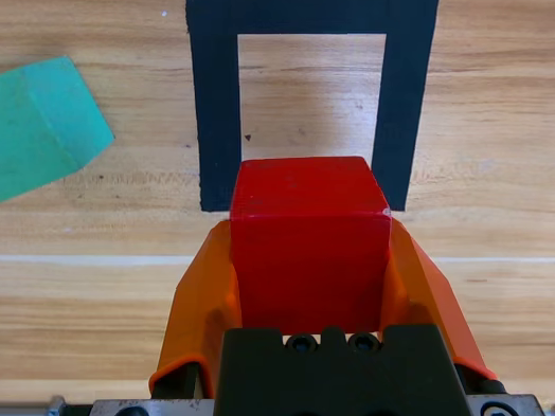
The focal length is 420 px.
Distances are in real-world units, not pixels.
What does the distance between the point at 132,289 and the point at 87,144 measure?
0.311ft

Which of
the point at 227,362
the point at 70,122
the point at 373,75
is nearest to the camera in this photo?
the point at 227,362

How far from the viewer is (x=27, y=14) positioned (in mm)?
169

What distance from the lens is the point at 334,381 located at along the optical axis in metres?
0.066

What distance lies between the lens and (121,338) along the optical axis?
0.245m

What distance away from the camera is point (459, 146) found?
195 mm

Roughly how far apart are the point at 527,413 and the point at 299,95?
146mm

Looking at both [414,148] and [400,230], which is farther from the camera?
[414,148]

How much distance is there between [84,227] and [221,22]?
12.2 centimetres

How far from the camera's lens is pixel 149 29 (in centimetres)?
17.2

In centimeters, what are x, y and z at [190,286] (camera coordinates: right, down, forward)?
(-2.2, 2.0, 10.6)

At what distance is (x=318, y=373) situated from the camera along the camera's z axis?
6.8 cm

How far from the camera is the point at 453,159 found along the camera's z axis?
0.198 m

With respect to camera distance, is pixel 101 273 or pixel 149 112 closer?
pixel 149 112

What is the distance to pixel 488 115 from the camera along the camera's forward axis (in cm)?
18.9

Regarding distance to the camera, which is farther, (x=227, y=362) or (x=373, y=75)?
(x=373, y=75)

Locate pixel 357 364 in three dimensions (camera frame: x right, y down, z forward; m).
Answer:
(0.013, 0.026, 0.069)

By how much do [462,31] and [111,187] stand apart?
0.174 m

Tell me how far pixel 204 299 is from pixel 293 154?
0.110m

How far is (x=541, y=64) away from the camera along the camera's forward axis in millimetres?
179

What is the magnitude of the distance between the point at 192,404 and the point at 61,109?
129 millimetres

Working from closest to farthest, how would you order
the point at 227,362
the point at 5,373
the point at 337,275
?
the point at 227,362 → the point at 337,275 → the point at 5,373

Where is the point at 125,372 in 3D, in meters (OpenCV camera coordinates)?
(-0.094, 0.102, 0.257)
